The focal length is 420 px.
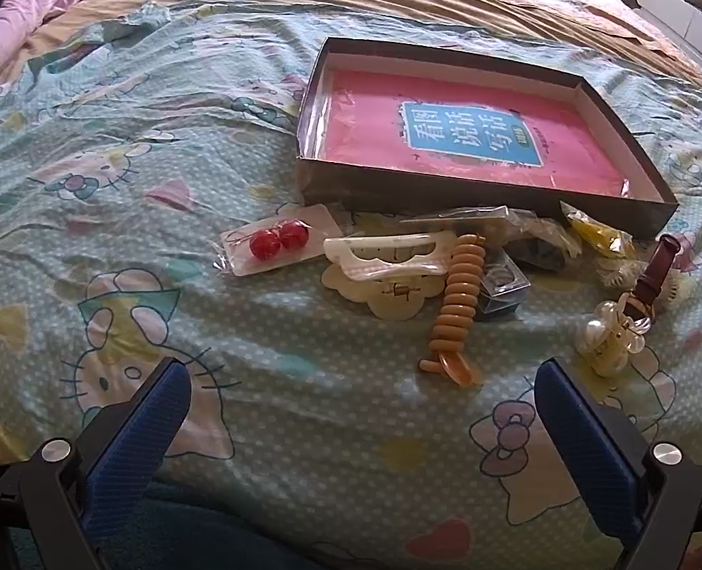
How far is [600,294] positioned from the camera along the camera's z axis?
249 millimetres

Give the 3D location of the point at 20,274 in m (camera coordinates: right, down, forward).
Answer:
(-0.220, -0.001, 0.218)

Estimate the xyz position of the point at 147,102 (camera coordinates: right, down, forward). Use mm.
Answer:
(-203, -175, 354)

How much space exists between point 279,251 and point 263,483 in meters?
0.124

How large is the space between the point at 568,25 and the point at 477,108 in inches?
20.11

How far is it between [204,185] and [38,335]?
0.153 m

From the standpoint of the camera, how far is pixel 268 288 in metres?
0.229

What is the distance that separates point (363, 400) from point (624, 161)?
336mm

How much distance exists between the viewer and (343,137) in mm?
329

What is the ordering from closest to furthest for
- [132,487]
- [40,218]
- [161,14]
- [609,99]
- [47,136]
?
[132,487], [40,218], [47,136], [609,99], [161,14]

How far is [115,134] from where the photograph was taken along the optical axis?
0.320 m

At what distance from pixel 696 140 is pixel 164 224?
0.631 metres

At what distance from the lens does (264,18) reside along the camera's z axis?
498 millimetres

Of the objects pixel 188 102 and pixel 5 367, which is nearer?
pixel 5 367

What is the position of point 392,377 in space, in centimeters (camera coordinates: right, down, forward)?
(2.0, 4.6, 20.7)

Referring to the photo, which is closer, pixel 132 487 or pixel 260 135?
pixel 132 487

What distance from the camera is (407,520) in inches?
7.35

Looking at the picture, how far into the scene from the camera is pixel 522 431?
0.195 m

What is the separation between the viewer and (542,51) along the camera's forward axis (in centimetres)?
51.7

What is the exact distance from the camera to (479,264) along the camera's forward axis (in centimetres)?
21.7

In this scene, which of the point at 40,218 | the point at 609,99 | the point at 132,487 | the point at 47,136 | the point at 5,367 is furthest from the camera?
the point at 609,99

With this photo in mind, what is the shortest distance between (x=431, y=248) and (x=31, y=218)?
0.925 ft

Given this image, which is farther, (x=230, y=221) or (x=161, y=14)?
(x=161, y=14)
